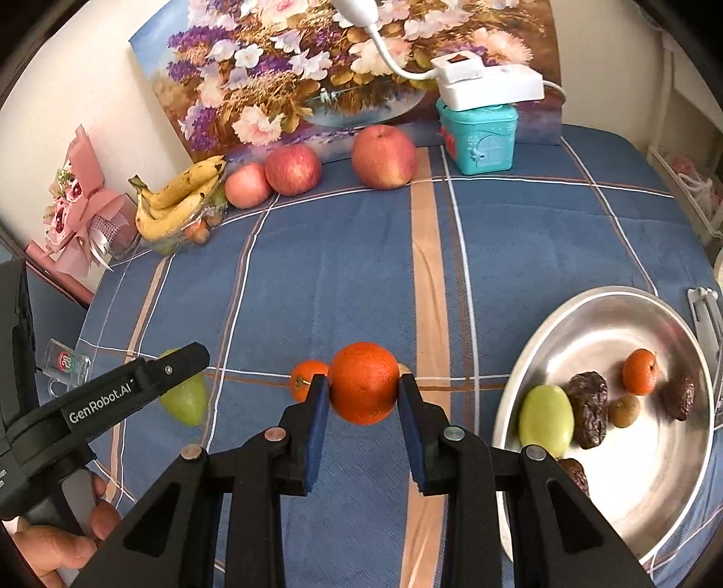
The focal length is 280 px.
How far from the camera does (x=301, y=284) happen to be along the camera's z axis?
264mm

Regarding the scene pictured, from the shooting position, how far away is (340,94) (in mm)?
274

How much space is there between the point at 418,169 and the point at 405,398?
289mm

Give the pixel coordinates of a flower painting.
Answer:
(344, 59)

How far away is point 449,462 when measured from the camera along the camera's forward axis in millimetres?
70

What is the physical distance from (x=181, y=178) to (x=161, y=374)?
0.339 m

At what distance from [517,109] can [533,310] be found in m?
0.271

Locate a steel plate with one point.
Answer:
[633, 489]

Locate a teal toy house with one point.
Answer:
[479,136]

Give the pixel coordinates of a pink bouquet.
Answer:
(82,213)

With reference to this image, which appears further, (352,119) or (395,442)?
(352,119)

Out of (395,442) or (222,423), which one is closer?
(395,442)

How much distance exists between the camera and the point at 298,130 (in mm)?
323

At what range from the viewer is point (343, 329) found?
0.230 meters

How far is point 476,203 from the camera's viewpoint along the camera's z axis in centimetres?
24.7

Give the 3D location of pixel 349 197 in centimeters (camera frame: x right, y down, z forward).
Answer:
(-1.3, -13.0, 30.3)

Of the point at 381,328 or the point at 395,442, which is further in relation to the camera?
the point at 381,328

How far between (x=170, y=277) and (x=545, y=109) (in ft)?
1.950

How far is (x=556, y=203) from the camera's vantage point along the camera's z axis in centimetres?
22.1

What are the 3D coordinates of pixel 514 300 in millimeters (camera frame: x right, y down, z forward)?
(121, -8, 195)

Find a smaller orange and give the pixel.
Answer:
(304, 379)

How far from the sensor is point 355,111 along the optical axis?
294 mm

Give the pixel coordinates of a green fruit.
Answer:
(546, 421)
